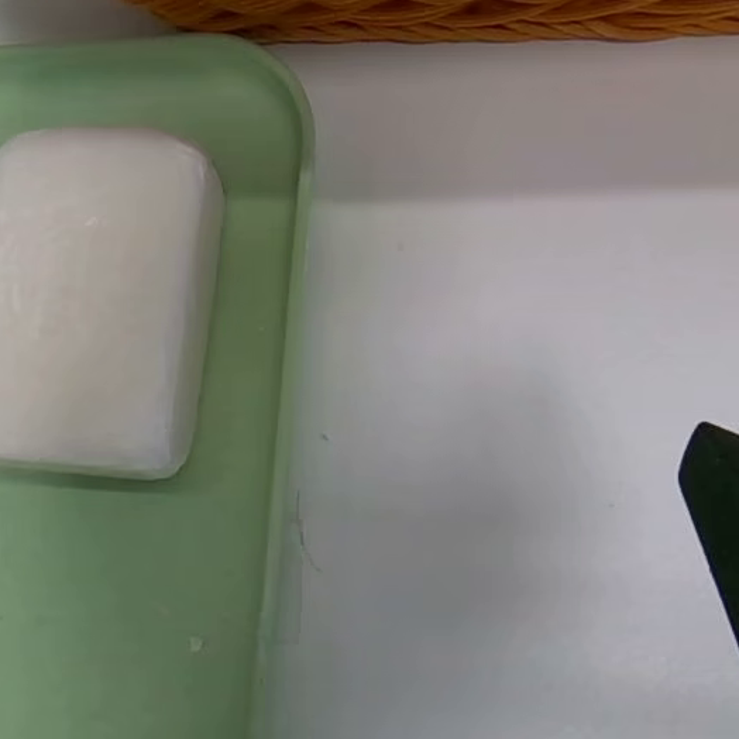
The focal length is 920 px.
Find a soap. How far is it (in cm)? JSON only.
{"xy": [86, 303], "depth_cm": 21.9}
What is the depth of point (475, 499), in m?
0.23
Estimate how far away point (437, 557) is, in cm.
22.4
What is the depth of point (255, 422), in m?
0.24
